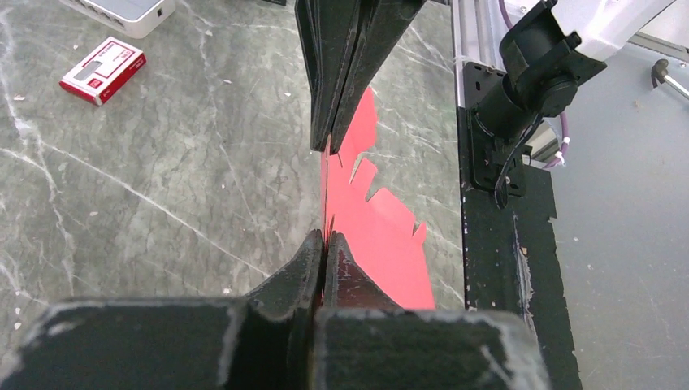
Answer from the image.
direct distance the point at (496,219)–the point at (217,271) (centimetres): 29.8
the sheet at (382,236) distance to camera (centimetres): 32.4
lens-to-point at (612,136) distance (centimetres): 51.0
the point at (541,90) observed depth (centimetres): 33.8
